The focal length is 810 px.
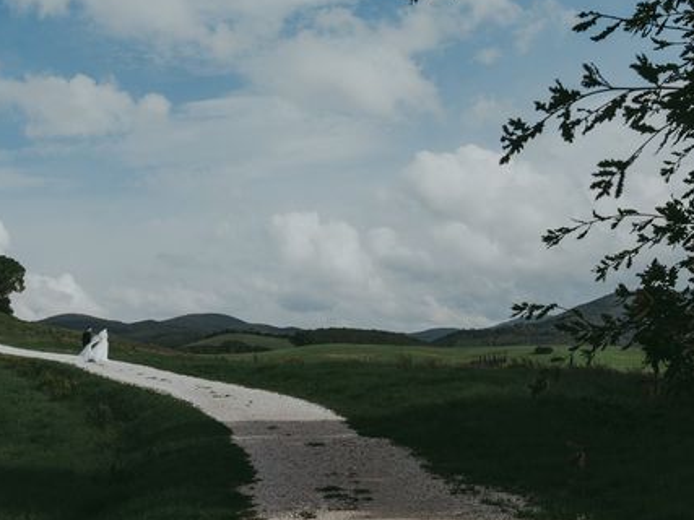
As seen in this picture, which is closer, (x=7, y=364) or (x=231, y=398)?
(x=231, y=398)

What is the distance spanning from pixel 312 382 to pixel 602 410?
13198 mm

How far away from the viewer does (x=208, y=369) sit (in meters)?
40.2

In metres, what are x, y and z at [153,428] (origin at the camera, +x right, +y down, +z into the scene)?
(-5.83, 5.07, 23.74)

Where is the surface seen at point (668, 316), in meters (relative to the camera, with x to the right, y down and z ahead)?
(2.01, 0.36, 5.25)

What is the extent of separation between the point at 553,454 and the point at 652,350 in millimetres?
13351

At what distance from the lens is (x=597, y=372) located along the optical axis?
2877 centimetres

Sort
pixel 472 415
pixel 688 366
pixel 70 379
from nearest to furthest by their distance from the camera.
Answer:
1. pixel 688 366
2. pixel 472 415
3. pixel 70 379

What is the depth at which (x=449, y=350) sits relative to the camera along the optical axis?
2246 inches

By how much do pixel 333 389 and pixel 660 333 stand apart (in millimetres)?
25192

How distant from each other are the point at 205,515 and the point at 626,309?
944 cm

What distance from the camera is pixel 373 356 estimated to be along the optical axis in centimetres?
4662

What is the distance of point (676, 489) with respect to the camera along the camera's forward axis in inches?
577

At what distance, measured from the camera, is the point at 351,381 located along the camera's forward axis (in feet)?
100

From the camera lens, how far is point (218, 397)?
96.1ft

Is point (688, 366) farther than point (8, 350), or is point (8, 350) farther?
point (8, 350)

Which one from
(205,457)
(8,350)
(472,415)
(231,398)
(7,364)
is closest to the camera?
(205,457)

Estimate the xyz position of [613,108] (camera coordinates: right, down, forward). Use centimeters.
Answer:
(204, -116, 646)

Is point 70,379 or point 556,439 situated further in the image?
point 70,379

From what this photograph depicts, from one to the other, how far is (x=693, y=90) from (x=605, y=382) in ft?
73.5

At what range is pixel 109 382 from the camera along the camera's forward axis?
1280 inches

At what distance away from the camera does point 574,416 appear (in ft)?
69.2

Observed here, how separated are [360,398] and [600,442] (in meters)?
10.1
